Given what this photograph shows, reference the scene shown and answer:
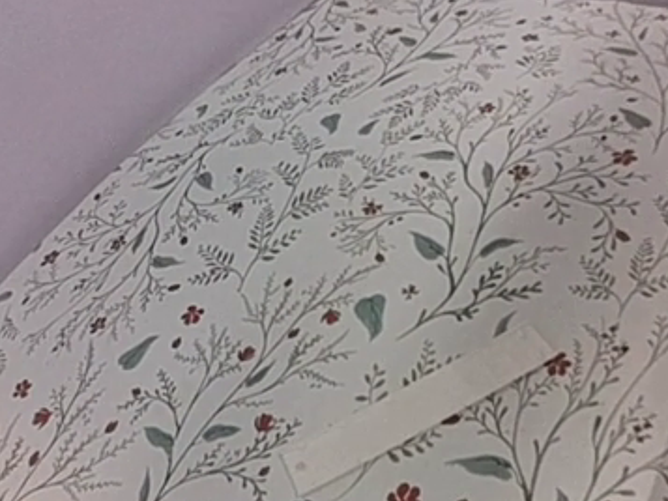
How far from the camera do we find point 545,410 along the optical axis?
0.963ft

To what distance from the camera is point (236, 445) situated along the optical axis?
333 mm

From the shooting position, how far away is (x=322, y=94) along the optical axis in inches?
23.12

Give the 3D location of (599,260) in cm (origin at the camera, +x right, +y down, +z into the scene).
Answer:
(15.4, 0.5, 35.0)

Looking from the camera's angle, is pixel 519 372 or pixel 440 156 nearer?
pixel 519 372

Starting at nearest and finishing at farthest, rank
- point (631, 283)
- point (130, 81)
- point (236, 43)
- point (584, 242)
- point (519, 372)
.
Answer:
point (519, 372)
point (631, 283)
point (584, 242)
point (130, 81)
point (236, 43)

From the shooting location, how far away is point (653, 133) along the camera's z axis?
418 mm

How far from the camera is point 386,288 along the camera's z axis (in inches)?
15.15

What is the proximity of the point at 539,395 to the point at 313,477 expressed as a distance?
0.121 meters

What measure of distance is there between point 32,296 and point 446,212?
341 mm

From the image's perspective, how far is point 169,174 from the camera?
56.5 centimetres

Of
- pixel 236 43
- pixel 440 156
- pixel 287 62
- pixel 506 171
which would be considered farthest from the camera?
pixel 236 43

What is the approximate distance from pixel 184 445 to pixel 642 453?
9.56 inches

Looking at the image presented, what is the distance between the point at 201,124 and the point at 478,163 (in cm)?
29.5

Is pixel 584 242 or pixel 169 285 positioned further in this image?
pixel 169 285

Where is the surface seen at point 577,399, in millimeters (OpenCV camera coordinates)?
(119, 73, 292)

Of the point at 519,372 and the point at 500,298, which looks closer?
the point at 519,372

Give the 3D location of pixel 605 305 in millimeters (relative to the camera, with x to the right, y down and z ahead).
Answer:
(148, 29, 327)

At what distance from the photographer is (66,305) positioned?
471mm

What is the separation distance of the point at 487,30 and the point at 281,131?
22.9 cm

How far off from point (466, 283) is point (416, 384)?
0.076m

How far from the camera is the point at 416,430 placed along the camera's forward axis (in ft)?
1.004

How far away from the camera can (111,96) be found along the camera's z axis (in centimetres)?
60.4
